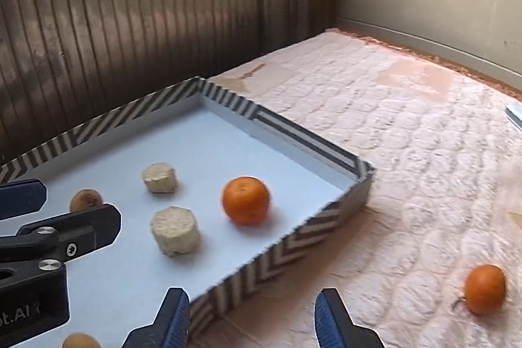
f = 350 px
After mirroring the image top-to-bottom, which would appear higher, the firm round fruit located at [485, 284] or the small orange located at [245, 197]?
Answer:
the firm round fruit
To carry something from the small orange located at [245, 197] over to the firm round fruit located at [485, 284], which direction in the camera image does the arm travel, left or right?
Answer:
right
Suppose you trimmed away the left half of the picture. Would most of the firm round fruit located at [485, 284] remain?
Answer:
yes
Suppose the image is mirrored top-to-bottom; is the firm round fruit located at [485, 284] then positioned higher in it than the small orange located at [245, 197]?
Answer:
yes
